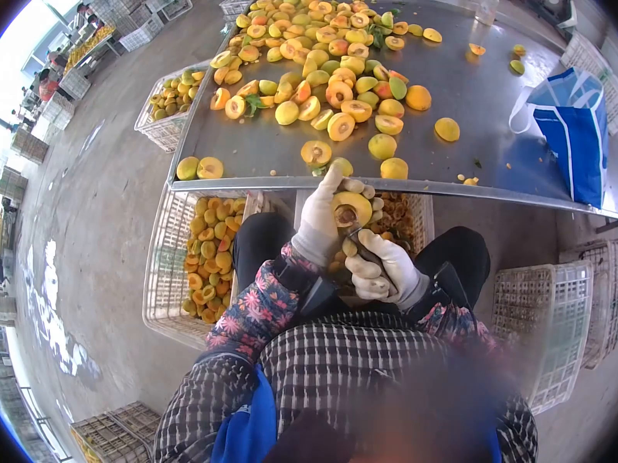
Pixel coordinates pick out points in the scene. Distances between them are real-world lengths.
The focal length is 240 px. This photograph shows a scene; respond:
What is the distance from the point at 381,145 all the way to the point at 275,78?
37.6 cm

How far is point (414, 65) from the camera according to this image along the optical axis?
1.718ft

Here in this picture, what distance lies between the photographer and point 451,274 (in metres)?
0.29

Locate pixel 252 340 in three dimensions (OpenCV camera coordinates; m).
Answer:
(-0.084, 0.163, 0.321)

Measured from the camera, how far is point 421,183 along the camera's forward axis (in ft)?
1.30

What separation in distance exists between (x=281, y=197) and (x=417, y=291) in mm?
439

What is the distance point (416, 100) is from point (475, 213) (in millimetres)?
561

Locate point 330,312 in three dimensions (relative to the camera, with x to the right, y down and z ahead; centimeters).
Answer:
(4.0, 15.3, 42.9)

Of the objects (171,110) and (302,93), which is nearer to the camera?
(302,93)

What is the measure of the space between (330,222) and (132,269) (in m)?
1.16

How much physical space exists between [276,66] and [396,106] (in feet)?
1.27

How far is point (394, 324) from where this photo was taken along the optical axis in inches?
15.61

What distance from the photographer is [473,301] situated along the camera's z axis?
0.39 metres

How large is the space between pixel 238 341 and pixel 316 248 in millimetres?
182

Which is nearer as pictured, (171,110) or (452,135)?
(452,135)

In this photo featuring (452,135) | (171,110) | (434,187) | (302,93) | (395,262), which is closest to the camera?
(395,262)

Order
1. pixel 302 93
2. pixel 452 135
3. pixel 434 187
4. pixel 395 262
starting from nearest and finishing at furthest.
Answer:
pixel 395 262
pixel 434 187
pixel 452 135
pixel 302 93

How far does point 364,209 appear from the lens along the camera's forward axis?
0.32 metres

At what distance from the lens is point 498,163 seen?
42.5 cm

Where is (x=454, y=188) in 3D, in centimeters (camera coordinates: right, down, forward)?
(27.2, -8.0, 38.0)

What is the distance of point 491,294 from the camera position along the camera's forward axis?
72.0 centimetres

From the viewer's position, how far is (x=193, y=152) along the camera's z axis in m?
0.56

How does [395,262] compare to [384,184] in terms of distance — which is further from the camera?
[384,184]
